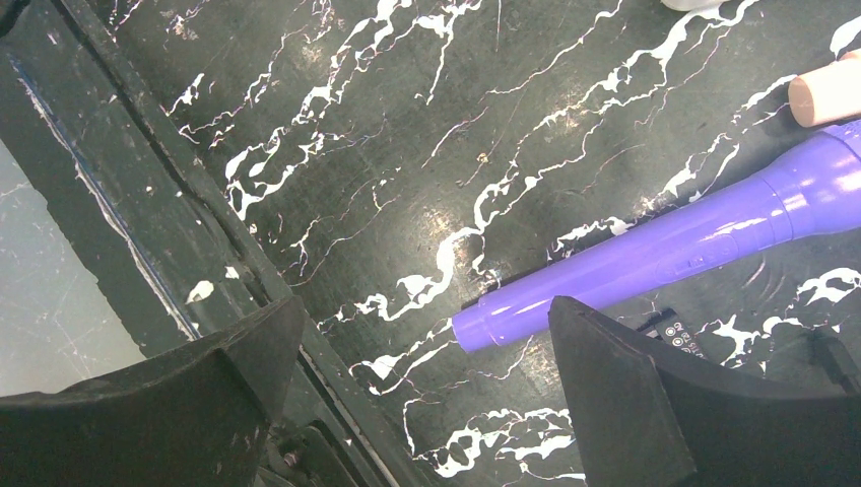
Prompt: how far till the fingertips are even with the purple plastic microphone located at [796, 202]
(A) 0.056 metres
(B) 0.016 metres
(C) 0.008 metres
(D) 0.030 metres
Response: A

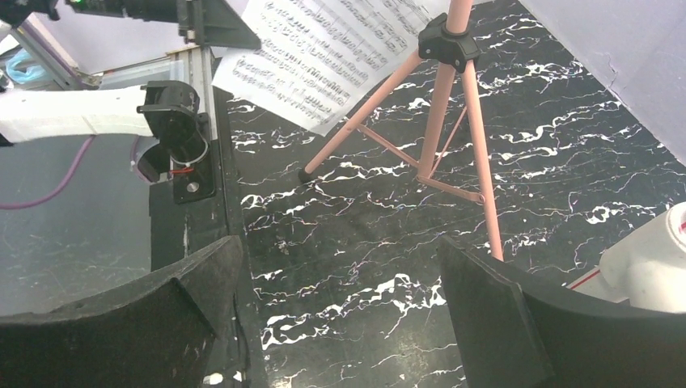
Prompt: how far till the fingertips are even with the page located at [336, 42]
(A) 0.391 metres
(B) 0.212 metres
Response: A

